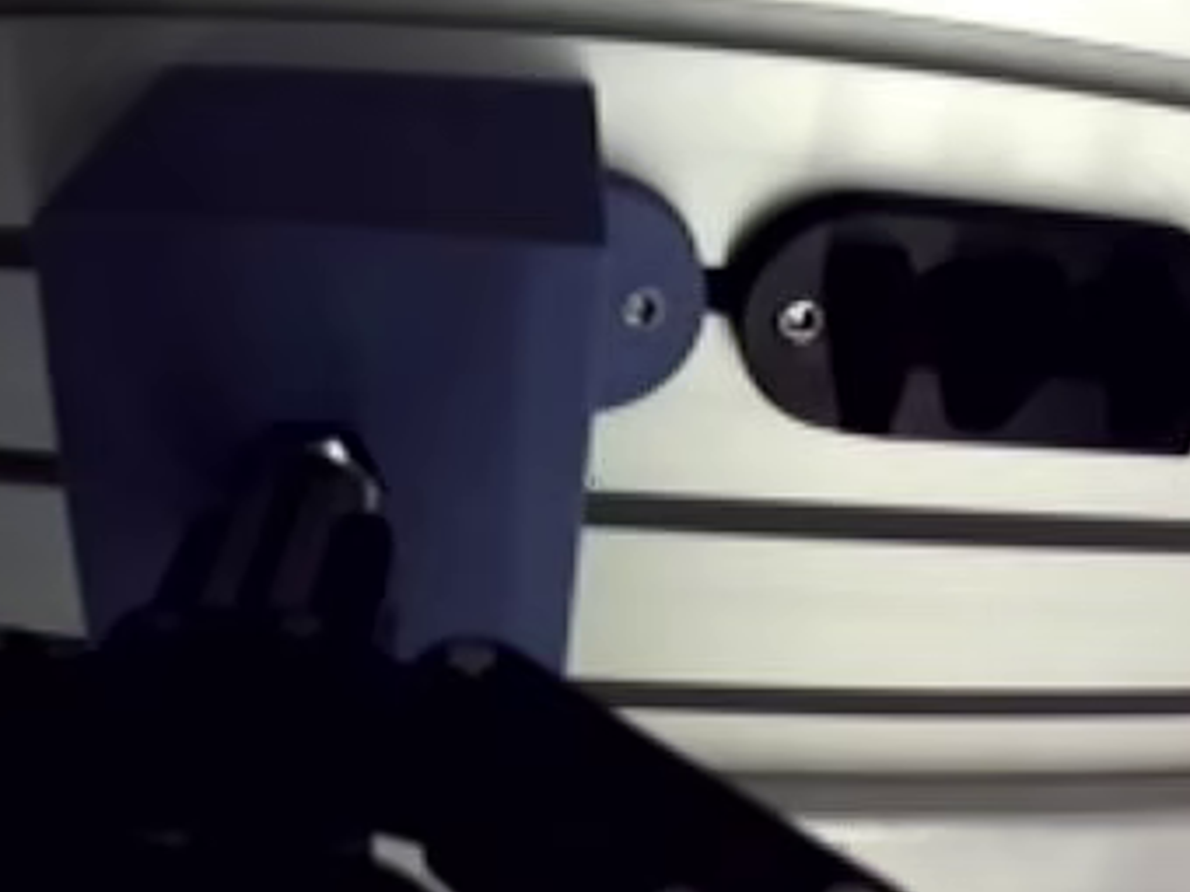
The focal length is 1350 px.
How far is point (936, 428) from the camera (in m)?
0.22
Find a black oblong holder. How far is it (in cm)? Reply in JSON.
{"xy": [964, 320], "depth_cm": 21.5}
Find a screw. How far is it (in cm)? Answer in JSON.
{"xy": [803, 316], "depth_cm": 23.7}
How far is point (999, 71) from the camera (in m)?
0.23
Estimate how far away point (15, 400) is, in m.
0.26
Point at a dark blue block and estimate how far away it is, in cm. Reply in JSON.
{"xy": [320, 236], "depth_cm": 16.5}
